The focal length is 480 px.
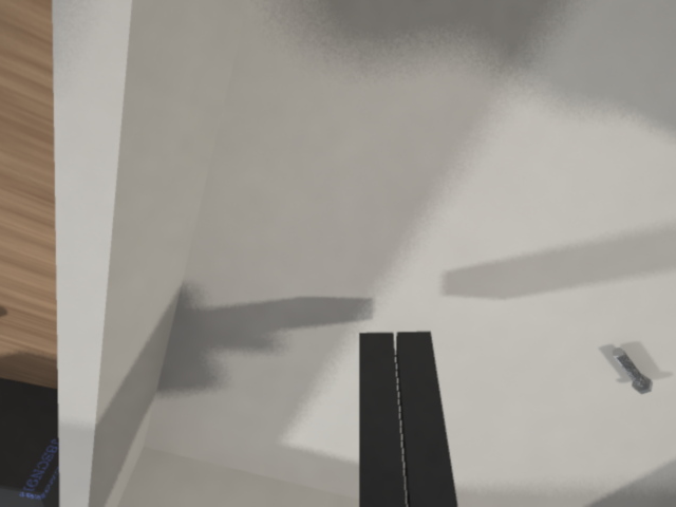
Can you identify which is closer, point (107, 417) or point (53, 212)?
point (107, 417)

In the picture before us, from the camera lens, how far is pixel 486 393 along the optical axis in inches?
7.69

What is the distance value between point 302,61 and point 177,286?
0.286 ft

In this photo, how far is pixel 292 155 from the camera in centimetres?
13.3

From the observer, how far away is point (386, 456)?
117mm

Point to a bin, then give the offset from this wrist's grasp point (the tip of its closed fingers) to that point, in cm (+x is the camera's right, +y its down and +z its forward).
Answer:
(446, 223), offset (1.4, -3.7, -1.1)

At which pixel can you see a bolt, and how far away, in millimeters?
(633, 372), 169 millimeters

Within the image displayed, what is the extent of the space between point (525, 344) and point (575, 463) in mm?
96

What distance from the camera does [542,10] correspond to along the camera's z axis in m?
0.101

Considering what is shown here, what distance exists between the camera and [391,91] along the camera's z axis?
11.8 cm

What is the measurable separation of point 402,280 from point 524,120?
0.209ft

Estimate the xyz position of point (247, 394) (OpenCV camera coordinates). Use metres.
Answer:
(-0.039, 0.061, 0.214)

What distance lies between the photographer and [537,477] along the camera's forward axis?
23.8 cm

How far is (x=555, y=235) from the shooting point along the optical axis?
0.457 feet

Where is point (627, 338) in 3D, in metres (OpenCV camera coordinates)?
(0.103, 0.030, 0.165)

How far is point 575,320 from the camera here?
16.2 centimetres

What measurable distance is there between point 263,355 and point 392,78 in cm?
12.1

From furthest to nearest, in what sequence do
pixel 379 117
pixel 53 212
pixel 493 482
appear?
1. pixel 493 482
2. pixel 53 212
3. pixel 379 117
